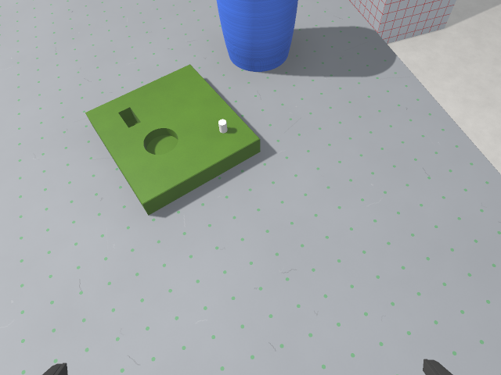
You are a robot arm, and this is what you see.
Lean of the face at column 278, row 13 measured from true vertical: 2°
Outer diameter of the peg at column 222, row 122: 6 mm
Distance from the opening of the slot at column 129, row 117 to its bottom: 13 mm
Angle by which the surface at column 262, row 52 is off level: 83°
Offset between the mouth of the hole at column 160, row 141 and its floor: 8 mm
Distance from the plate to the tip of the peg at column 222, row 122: 9 mm
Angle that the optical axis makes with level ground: 57°
